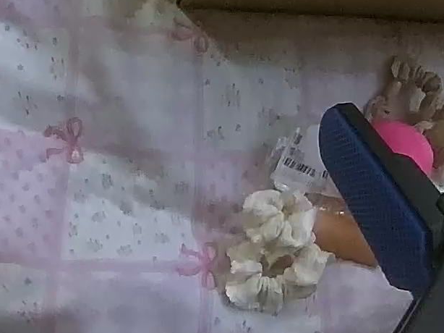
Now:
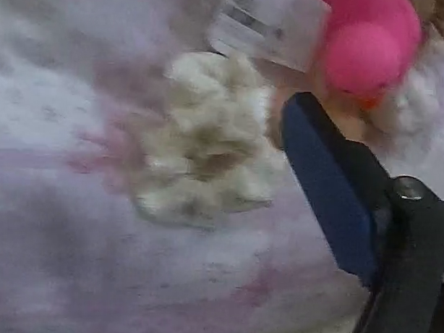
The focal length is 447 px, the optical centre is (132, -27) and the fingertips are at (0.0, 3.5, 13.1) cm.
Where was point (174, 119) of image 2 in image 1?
[249, 236]
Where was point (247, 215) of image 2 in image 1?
[305, 302]
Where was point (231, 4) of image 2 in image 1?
[286, 157]
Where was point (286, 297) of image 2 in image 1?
out of view
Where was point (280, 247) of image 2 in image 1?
[335, 328]
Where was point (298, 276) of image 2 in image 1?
out of view
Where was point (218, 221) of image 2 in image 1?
[283, 307]
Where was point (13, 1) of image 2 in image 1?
[135, 164]
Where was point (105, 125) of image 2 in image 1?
[200, 244]
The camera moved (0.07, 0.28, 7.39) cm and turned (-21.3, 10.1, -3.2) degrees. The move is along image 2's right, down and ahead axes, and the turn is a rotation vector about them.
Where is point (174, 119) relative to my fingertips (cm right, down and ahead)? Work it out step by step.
In image 1: (249, 236)
Lens distortion: too large to triangulate
Depth ~ 13.2 cm
Right of the camera ~ 1.3 cm
Down from the camera ~ 4.5 cm
Offset = (right, down, depth) - fingertips = (1.3, 4.5, 13.2) - (0.0, 3.5, 13.1) = (1.3, 1.0, 0.1) cm
If I closed now, would that point be between the fingertips? yes
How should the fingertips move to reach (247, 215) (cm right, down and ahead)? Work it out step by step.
In image 1: (305, 302)
Lens distortion: too large to triangulate
Depth ~ 14.3 cm
Right of the camera ~ 4.2 cm
Down from the camera ~ 8.9 cm
Offset = (right, down, depth) - fingertips = (4.2, 8.9, 14.3) - (0.0, 3.5, 13.1) = (4.2, 5.4, 1.2) cm
If I closed now, would that point be between the fingertips? no
